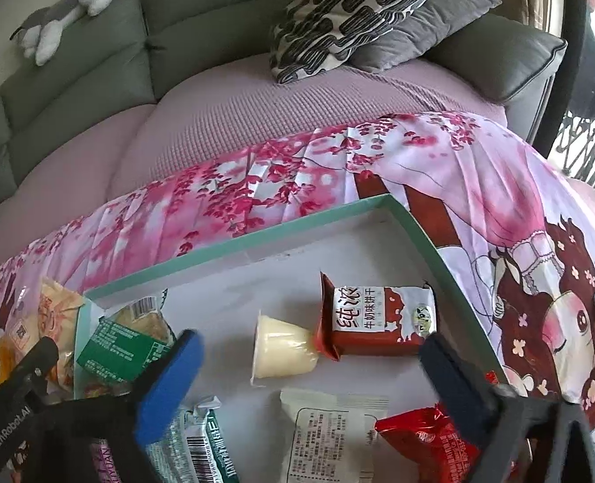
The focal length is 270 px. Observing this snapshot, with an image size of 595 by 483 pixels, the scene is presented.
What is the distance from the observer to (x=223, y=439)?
5.44 inches

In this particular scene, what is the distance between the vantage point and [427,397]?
134 millimetres

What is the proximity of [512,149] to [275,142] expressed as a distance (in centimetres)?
31.7

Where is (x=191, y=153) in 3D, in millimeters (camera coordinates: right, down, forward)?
(-155, -128, 363)

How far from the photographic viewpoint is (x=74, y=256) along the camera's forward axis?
0.888 ft

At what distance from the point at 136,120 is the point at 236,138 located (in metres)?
0.52

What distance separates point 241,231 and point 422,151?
0.714 ft

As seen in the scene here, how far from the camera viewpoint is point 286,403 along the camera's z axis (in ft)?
0.46

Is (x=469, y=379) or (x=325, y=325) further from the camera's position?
(x=325, y=325)

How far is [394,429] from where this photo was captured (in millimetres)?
100

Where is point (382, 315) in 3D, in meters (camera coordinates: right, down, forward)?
(0.050, 0.043, 0.150)

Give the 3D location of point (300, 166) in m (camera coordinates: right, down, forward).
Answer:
(0.002, -0.082, 0.289)

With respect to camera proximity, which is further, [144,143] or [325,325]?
[144,143]

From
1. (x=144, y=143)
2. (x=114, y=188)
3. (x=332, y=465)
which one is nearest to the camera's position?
(x=332, y=465)

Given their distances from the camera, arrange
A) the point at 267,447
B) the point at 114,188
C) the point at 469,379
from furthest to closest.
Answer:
the point at 114,188 → the point at 267,447 → the point at 469,379

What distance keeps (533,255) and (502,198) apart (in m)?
0.07

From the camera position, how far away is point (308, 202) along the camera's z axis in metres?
0.25

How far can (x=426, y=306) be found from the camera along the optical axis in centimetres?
14.7

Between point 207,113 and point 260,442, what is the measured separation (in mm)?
471

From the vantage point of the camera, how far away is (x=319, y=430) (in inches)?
4.82

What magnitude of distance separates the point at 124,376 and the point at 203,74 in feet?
2.61

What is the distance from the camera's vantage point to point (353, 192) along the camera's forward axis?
0.835 ft

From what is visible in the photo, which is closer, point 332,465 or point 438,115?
point 332,465
